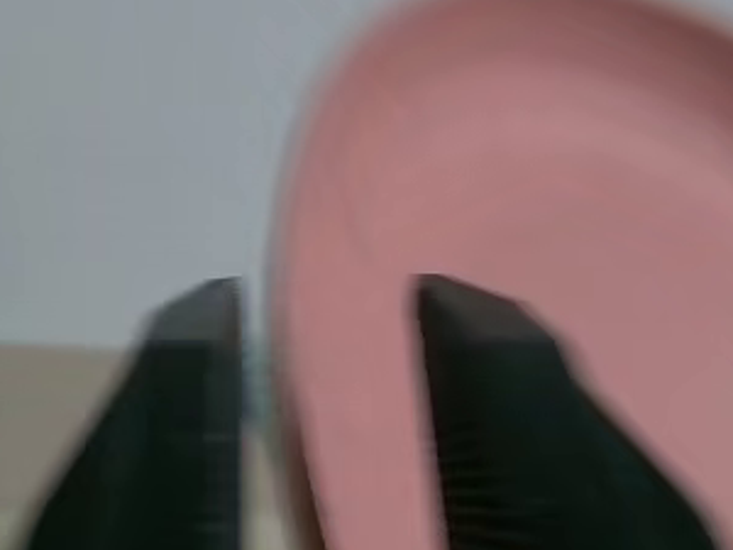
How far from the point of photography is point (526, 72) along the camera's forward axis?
0.195m

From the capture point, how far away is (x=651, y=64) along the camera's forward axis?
215 mm

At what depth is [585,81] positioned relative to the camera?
0.671 feet

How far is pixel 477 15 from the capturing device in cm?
18.8

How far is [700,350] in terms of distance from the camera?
0.201 metres

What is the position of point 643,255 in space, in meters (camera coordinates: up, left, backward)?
(0.004, -0.055, -0.201)

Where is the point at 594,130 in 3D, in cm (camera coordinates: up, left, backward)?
(3.0, -4.6, -20.4)

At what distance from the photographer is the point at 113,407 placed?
75 mm

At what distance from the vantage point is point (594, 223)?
19.5 cm

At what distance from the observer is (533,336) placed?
85mm

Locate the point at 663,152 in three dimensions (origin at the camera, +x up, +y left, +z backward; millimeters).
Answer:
(26, -63, -214)

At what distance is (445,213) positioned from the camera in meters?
0.169
